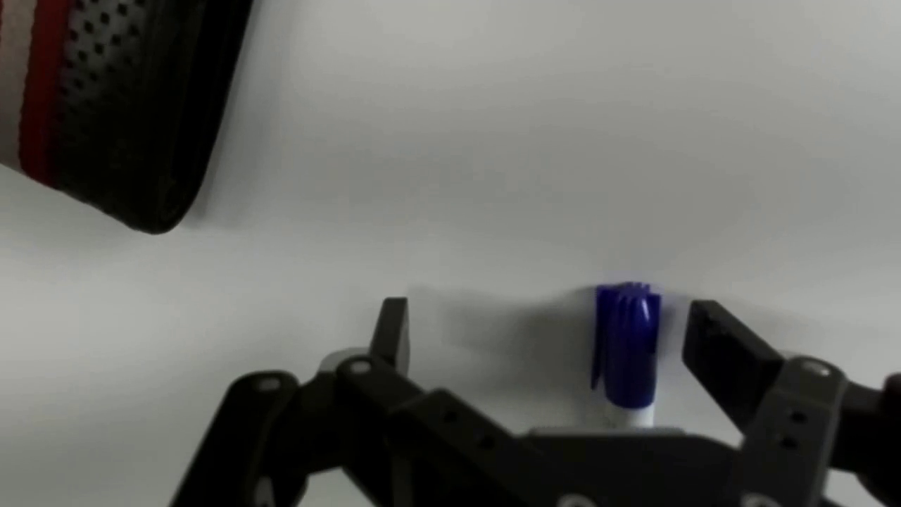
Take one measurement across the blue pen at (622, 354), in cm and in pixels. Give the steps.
Real size ≈ 1.9 cm
Endpoints: (595, 353), (656, 357)
Size in pixels = √((656 - 595)² + (357 - 353)²) = 61 px
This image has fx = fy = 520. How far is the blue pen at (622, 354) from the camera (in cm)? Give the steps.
Depth = focal length · real size / size in pixels = 520 · 1.9 / 61 = 16.2 cm
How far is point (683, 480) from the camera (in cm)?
8.5
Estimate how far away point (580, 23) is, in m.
0.14
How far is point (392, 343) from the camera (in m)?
0.13
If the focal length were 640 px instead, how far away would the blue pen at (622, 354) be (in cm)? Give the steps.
Depth = focal length · real size / size in pixels = 640 · 1.9 / 61 = 19.9 cm
